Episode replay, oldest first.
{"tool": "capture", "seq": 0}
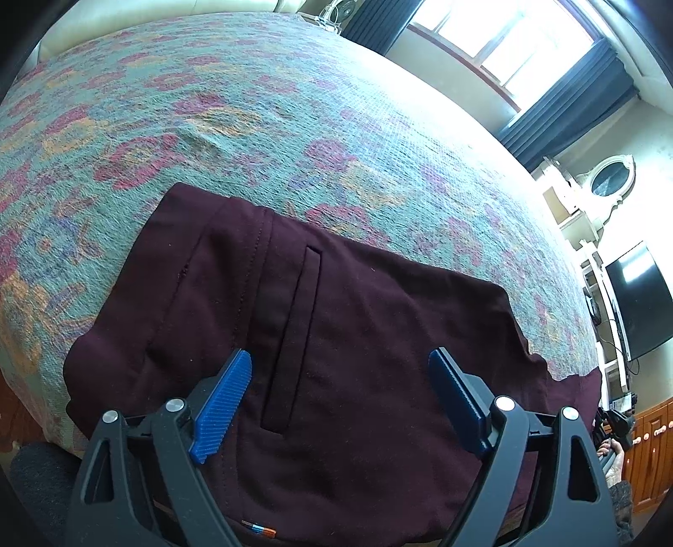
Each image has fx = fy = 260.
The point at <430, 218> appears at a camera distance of 26.7 centimeters.
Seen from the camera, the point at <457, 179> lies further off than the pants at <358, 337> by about 24.0 centimeters.
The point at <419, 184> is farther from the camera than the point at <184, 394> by 20.3 centimeters.
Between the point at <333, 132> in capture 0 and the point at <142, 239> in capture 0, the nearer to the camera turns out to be the point at <142, 239> in capture 0.
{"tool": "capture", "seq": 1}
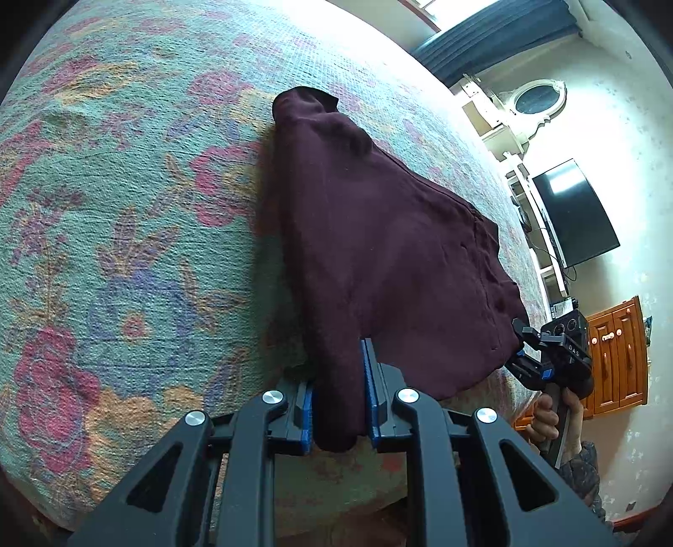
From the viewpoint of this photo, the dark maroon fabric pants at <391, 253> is 20.6 centimeters away.
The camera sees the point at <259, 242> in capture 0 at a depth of 13.9 centimeters.
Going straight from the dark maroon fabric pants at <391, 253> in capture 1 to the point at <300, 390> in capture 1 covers 14.5 centimeters.
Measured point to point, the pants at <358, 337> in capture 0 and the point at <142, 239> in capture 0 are 13.5 centimeters apart.
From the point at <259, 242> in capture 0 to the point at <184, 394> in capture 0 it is 8.9 centimeters.
